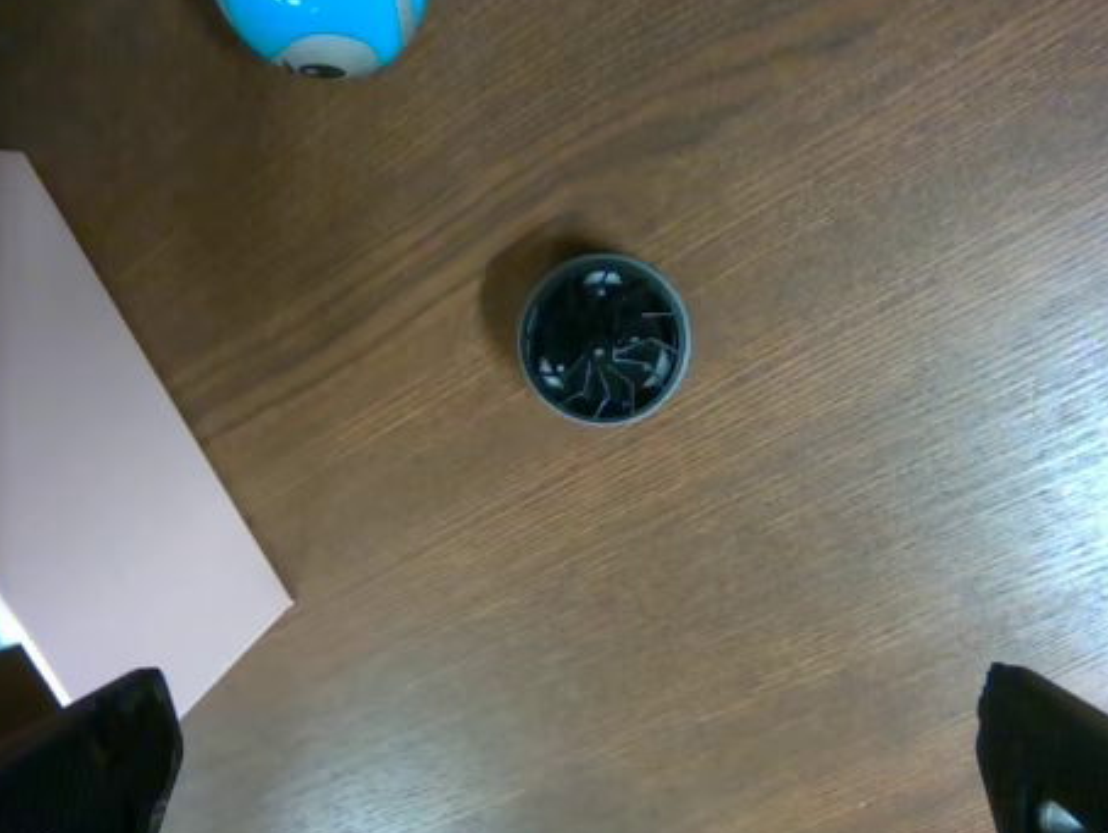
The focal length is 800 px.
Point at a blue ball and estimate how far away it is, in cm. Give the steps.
Position in the image: (333, 32)
Opposite edges: (240, 32), (413, 32)
Size in pixels = 413 - 240 = 173 px
Physical size: about 4.5 cm
Depth = focal length * physical size / size in pixels = 800 * 4.5 / 173 = 20.8 cm
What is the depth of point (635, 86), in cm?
24.1
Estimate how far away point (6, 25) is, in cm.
26.3
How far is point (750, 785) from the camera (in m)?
0.30
